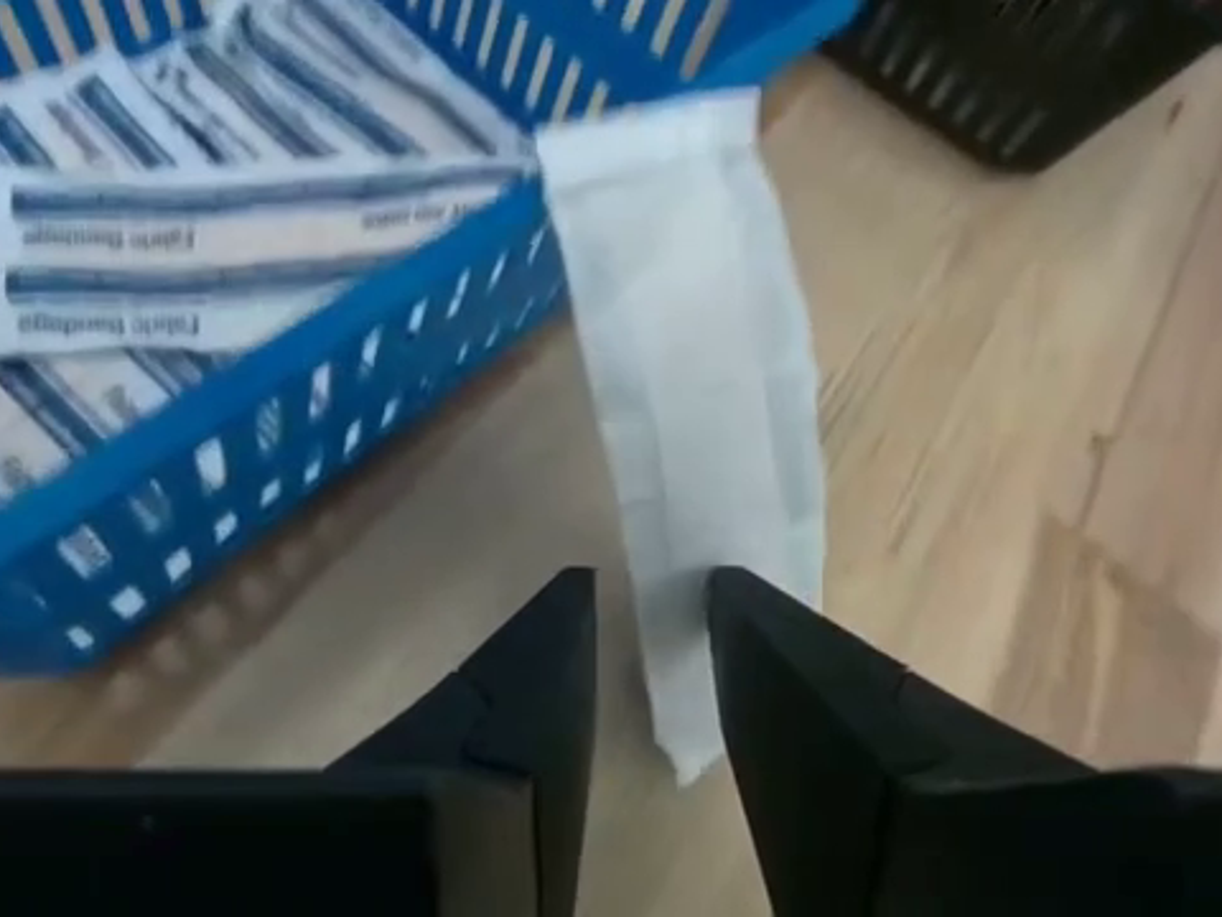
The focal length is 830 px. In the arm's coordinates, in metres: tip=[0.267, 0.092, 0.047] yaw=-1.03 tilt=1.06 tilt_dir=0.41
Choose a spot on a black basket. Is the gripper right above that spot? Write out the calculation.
Black basket: pixel (1017, 72)
Going straight down, the gripper lands at: (659, 609)
Gap right in the picture: about 0.078 m
Gap up in the picture: about 0.121 m
Picture right, in the arm's axes = (cos(yaw), sin(yaw)) = (cos(-1.03), sin(-1.03)) = (0.515, -0.857)
Picture up, in the arm's axes = (-sin(yaw), cos(yaw)) = (0.857, 0.515)
Move = gap right * picture right + gap up * picture up = 0.078 * (0.515, -0.857) + 0.121 * (0.857, 0.515) = (0.144, -0.005) m
Target = tip + move = (0.267, 0.092) + (0.144, -0.005) = (0.411, 0.087) m
Distance to move = sqrt(0.144^2 + (-0.005)^2) = 0.144 m
Lined up (within 0.02 m)? 0.144 >= 0.02, so no
